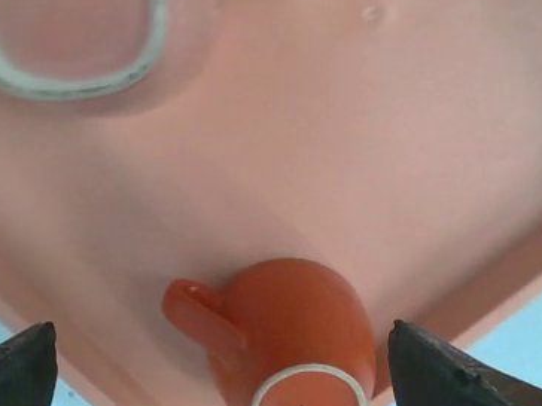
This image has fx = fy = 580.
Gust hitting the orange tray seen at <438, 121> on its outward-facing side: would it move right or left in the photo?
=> left
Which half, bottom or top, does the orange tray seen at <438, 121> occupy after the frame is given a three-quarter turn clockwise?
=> top
